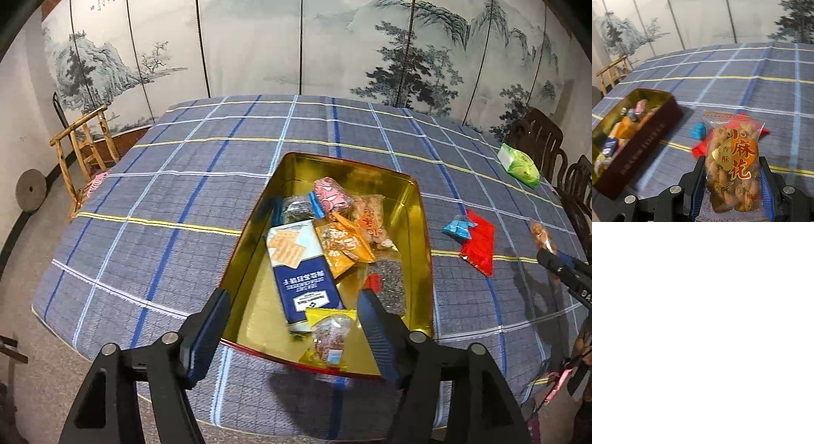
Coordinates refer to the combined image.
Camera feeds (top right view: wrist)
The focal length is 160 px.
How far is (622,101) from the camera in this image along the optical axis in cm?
37.6

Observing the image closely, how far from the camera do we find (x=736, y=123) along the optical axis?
0.400ft

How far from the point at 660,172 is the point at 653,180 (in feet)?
0.059

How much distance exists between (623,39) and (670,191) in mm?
2097

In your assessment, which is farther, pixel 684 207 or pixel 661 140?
pixel 661 140

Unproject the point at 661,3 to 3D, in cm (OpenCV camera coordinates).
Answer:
(-41.5, -95.2, 111.8)

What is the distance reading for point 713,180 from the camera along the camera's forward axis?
3.70 inches

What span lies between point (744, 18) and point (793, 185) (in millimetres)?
1093

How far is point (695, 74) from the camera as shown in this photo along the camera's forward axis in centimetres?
45.9

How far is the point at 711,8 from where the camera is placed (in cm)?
98.3

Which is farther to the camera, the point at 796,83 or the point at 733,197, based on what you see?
the point at 796,83

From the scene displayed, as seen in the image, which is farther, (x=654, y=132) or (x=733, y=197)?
(x=654, y=132)

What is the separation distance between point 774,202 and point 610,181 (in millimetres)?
249

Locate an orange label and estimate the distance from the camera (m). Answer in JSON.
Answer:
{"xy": [733, 163], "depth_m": 0.098}

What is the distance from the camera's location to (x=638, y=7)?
125.4cm

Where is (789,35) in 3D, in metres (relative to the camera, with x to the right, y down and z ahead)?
(0.553, -0.524, 0.836)

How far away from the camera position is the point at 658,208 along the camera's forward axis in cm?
6.3

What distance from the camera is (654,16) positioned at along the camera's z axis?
1261mm
